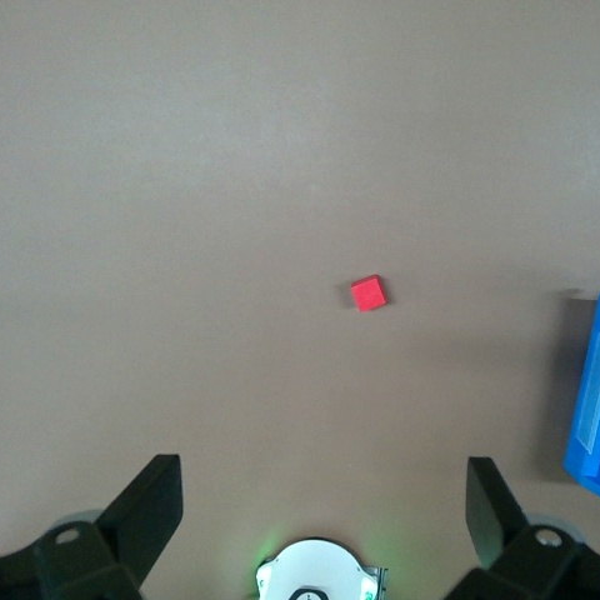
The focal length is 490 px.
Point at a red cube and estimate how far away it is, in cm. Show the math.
Pixel: (366, 290)
Opposite edges: (363, 279), (374, 308)
Size in pixels = √((374 − 363)² + (308 − 279)²) = 31 px
Physical size ≈ 3.9 cm
Distance = focal length × physical size ÷ size in pixels = 490 × 3.9 ÷ 31 = 61.6 cm
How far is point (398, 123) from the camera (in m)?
0.594
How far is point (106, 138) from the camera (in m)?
0.625
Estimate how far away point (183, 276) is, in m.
0.659
